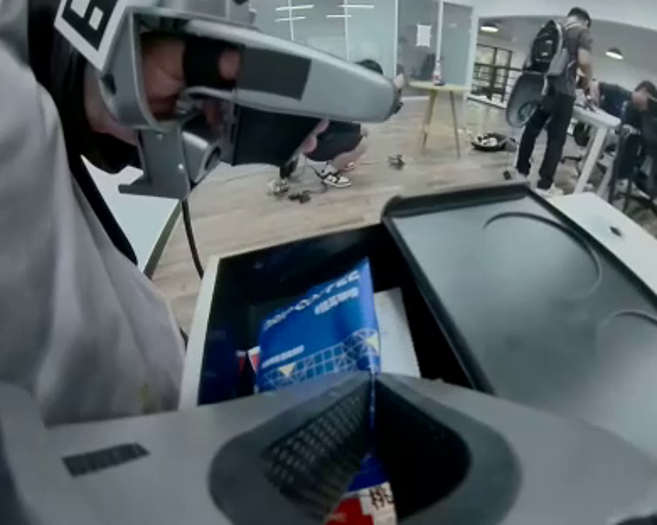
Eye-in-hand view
closer to camera: pixel (597, 148) or the black box @ (221, 302)? Answer in a sentence.

In this photo, of pixel (597, 148) and the black box @ (221, 302), the one closer to the camera is the black box @ (221, 302).

camera to pixel (226, 318) distance pls
Answer in a sentence.

Looking through the camera, pixel (226, 318) is about 0.17 metres away.

What's the distance from my viewpoint to pixel (519, 172)? Answer in a sentence.

The camera sees pixel (519, 172) at a depth of 1.76 metres.

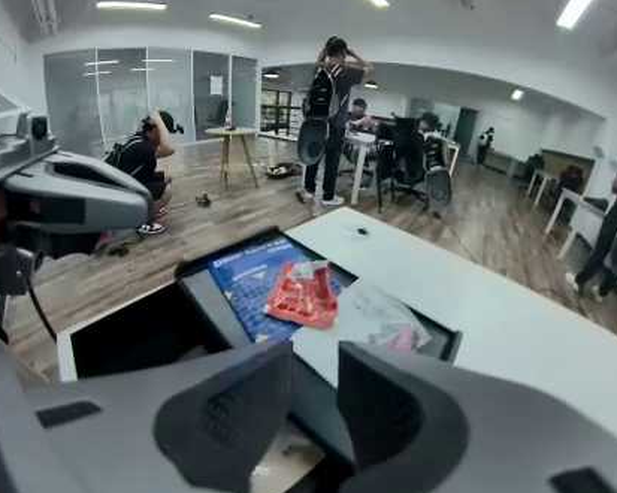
closer to camera: pixel (436, 224) or the red packet @ (304, 293)? Answer in a sentence.

In this photo, of pixel (436, 224) and the red packet @ (304, 293), the one closer to the camera is the red packet @ (304, 293).

camera to pixel (354, 289) distance pls
Answer in a sentence.

Looking through the camera, pixel (354, 289) is about 0.20 metres away.

What's the distance from my viewpoint to the pale packet @ (378, 320)? Answer in a sentence.

The camera sees the pale packet @ (378, 320) at a depth of 0.18 metres.

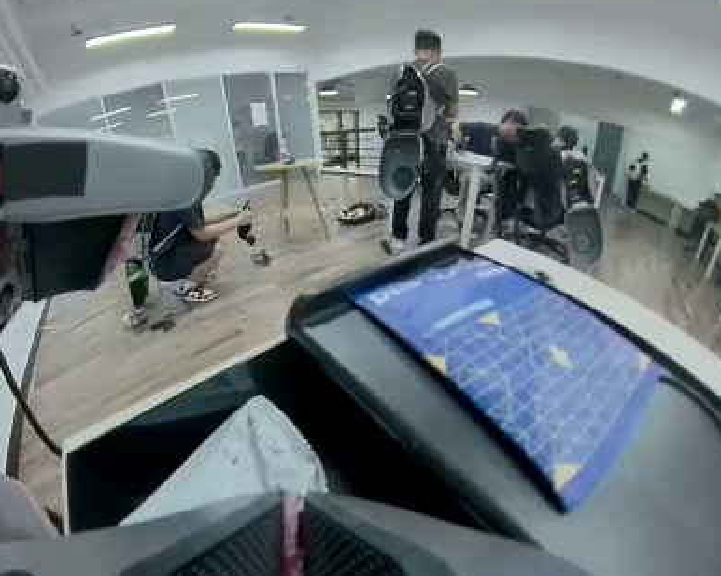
closer to camera: pixel (522, 251) or pixel (238, 367)? Answer in a sentence.

In this photo, of pixel (522, 251) and pixel (238, 367), the one closer to the camera is pixel (238, 367).

camera to pixel (451, 214) distance pls
Answer in a sentence.

Looking through the camera, pixel (451, 214) is about 3.36 metres away.

What's the distance from my viewpoint to pixel (234, 133)? Answer in a sentence.

The camera sees pixel (234, 133) at a depth of 4.78 metres.

